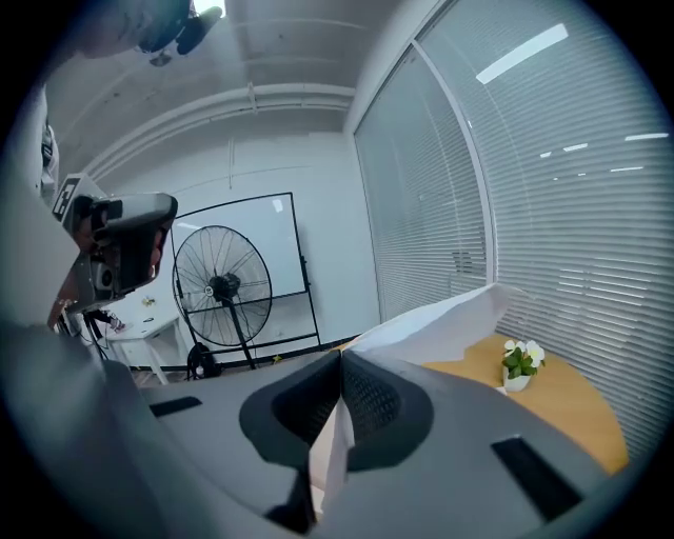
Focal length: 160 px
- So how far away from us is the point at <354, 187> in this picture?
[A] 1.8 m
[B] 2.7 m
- [A]
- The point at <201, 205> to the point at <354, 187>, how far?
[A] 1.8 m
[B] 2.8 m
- [A]
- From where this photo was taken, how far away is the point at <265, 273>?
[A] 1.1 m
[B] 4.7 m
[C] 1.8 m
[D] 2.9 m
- [A]
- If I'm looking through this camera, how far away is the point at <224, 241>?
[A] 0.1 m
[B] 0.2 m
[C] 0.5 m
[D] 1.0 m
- [D]
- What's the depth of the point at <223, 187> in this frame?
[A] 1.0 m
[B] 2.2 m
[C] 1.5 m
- [C]
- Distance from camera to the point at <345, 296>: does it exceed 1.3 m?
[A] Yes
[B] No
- [A]
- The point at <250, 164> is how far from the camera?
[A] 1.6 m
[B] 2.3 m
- [A]
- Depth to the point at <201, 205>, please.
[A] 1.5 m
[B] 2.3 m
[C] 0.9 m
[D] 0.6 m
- [A]
